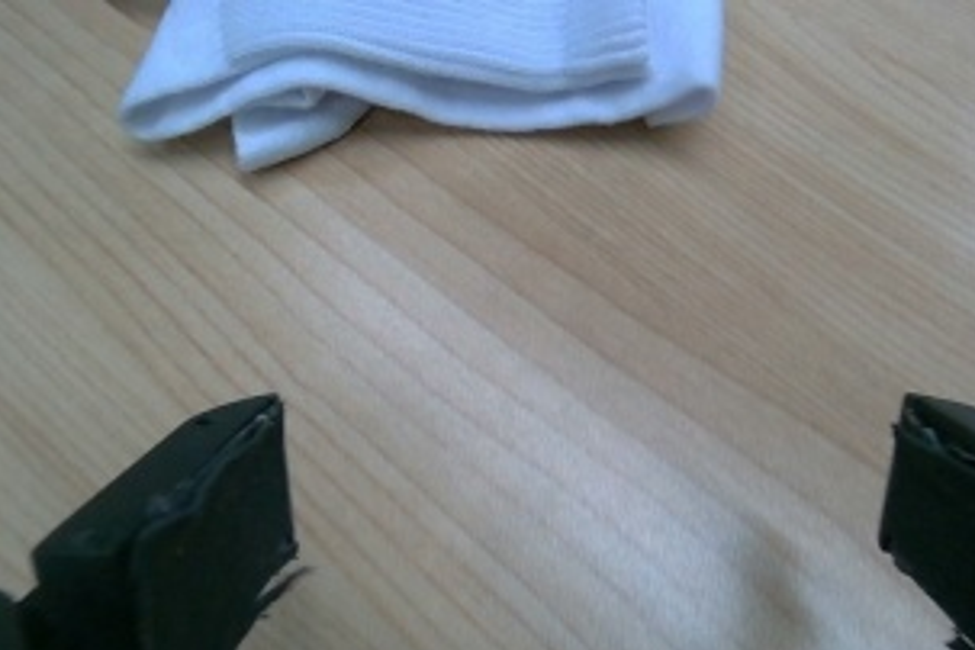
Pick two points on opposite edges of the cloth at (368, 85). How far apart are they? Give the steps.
True size ~ 13.5 cm
Opposite edges: (130, 85), (719, 85)
Apparent size = 719 - 130 = 589 px
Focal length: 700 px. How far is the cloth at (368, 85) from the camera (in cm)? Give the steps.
Depth = focal length * true size / apparent size = 700 * 13.5 / 589 = 16.0 cm
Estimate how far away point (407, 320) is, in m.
0.15
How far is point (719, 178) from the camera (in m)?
0.16
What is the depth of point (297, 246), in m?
0.16
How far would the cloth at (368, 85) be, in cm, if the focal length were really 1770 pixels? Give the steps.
Depth = focal length * true size / apparent size = 1770 * 13.5 / 589 = 40.6 cm
